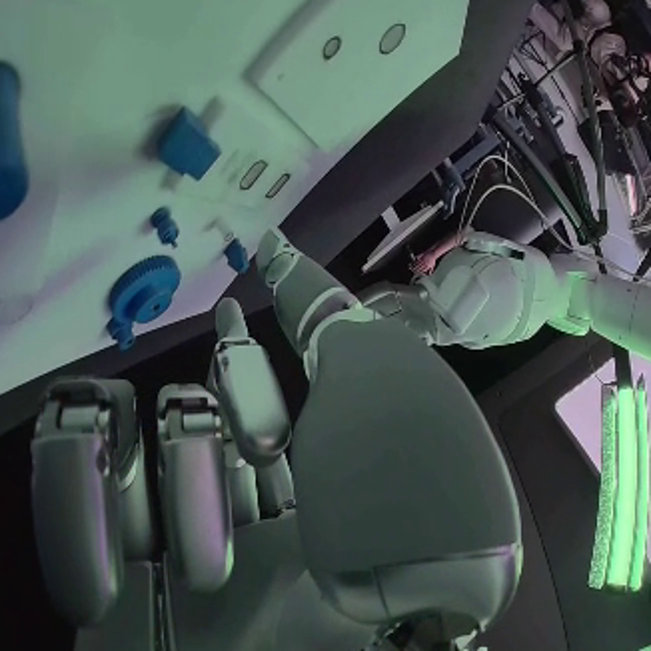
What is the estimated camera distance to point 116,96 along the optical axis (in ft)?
0.233

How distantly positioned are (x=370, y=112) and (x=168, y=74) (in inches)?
6.99

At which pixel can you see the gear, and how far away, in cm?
[142,294], 16.8 cm

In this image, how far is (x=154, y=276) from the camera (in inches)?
6.66

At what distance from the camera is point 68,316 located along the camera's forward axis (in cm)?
13.2

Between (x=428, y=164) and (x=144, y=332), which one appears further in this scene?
(x=428, y=164)

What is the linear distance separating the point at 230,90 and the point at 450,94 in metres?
0.312

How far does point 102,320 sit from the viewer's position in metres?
0.170

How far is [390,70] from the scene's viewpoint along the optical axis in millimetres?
169

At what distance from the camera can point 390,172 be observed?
1.349 feet

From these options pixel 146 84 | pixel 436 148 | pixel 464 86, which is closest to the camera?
pixel 146 84

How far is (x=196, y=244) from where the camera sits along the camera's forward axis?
0.675ft

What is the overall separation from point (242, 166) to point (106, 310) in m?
0.137

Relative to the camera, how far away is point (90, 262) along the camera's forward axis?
0.398ft

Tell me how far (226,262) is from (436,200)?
1.497 meters

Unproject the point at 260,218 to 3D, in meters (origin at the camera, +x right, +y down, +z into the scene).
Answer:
(-0.061, -0.083, 0.249)

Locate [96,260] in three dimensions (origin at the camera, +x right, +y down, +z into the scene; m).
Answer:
(-0.137, -0.035, 0.125)

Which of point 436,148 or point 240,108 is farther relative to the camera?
point 436,148
